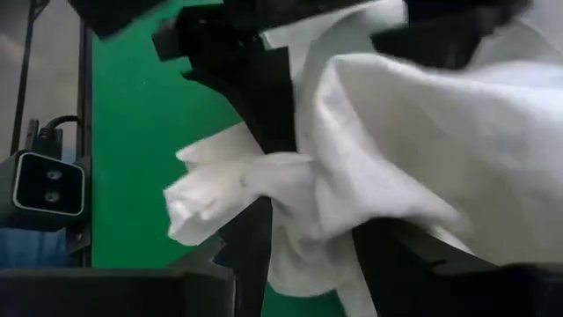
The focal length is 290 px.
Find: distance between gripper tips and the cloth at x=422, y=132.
48 mm
